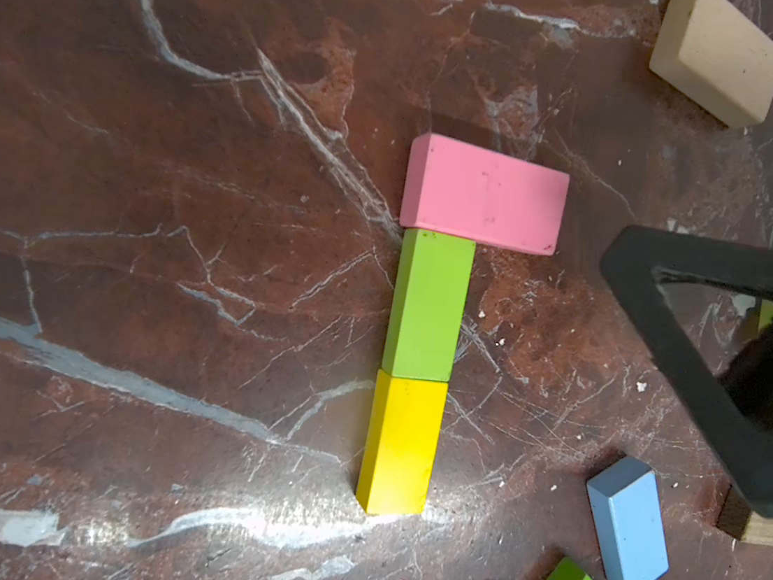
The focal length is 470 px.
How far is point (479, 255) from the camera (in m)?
0.187
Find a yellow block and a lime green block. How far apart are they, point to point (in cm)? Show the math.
Yellow block: pixel (401, 434), depth ≈ 17.5 cm
Lime green block: pixel (420, 340), depth ≈ 17.0 cm
Offset in the image plane ≈ 3.3 cm
Depth offset = 17.5 - 17.0 = 0.5 cm
Total distance = √(offset in the image plane² + depth offset²) = √(3.3² + 0.5²) = 3.3 cm
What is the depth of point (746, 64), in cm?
19.8
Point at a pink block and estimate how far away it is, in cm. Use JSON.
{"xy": [476, 194], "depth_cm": 16.5}
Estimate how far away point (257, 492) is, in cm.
17.3
